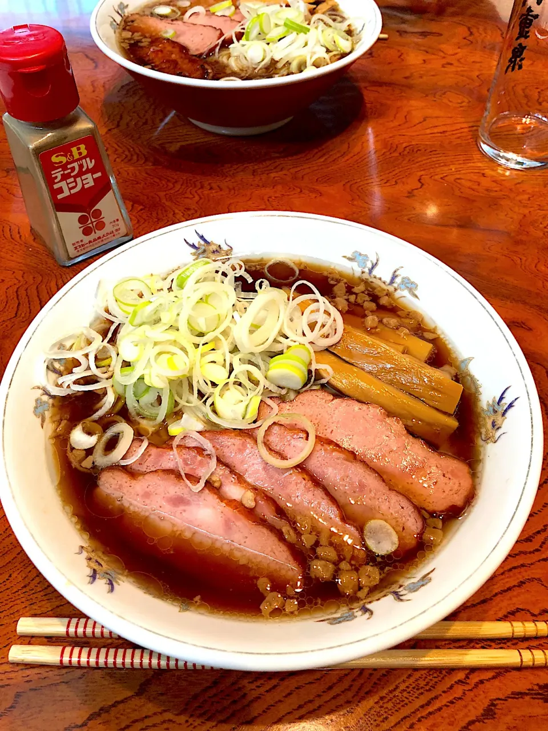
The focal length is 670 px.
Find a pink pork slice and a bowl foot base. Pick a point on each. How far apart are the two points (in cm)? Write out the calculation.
Pink pork slice: at (205, 524), depth ~ 26.0 cm
Bowl foot base: at (240, 129), depth ~ 43.3 cm
Difference across the image ~ 21.3 cm
Depth difference = 43.3 - 26.0 = 17.3 cm
Distance = sqrt(difference across the image**2 + depth difference**2) = sqrt(21.3**2 + 17.3**2) = 27.4 cm
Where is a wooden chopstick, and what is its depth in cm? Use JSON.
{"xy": [97, 658], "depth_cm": 23.7}
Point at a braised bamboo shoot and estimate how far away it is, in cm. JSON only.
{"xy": [386, 398], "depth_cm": 28.9}
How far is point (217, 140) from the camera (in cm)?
44.4
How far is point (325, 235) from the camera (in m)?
0.335
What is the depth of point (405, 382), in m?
0.294
